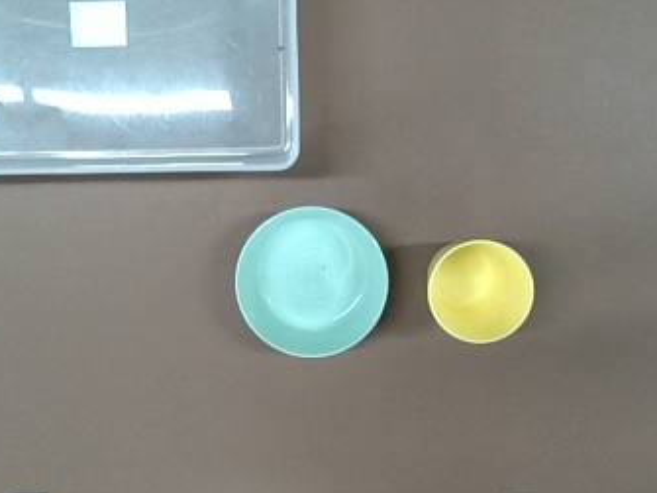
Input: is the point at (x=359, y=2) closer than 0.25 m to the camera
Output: No
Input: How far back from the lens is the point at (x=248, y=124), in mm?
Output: Roughly 623 mm
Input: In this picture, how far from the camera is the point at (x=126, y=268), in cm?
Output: Roughly 63.3 cm
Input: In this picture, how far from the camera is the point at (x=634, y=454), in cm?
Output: Roughly 65.0 cm
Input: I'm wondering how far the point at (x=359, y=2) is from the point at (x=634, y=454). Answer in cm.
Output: Roughly 44.5 cm
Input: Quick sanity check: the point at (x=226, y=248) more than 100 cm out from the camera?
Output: No
